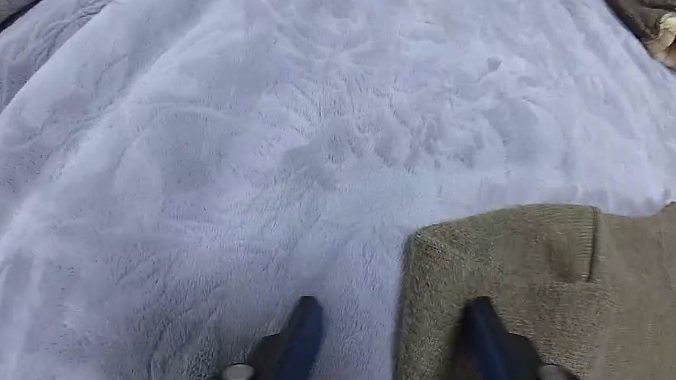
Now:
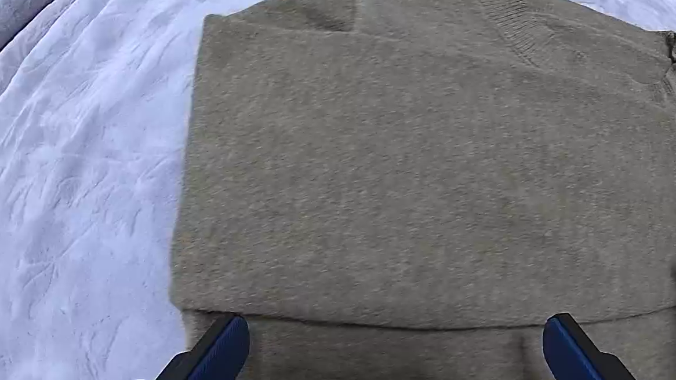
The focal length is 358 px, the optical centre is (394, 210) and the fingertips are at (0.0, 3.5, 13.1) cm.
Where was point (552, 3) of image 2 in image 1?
out of view
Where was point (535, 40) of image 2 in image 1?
out of view
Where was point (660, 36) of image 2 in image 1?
out of view
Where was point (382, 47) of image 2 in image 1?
[608, 309]
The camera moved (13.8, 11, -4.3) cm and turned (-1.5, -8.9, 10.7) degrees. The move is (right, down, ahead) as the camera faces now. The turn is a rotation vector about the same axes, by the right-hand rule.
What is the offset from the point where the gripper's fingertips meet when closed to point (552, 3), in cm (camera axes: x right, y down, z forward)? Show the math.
In image 1: out of view, so can't triangulate
Estimated depth ≈ 19.3 cm
Right of the camera ≈ 10.5 cm
Down from the camera ≈ -13.8 cm
Offset = (right, down, depth) - fingertips = (10.5, -13.8, 19.3) - (0.0, 3.5, 13.1) = (10.5, -17.3, 6.2) cm
Between the fingers? no
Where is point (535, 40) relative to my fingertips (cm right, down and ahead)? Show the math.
In image 1: out of view, so can't triangulate
Estimated depth ≈ 18.3 cm
Right of the camera ≈ 8.3 cm
Down from the camera ≈ -10.0 cm
Offset = (right, down, depth) - fingertips = (8.3, -10.0, 18.3) - (0.0, 3.5, 13.1) = (8.3, -13.5, 5.2) cm
Between the fingers? no
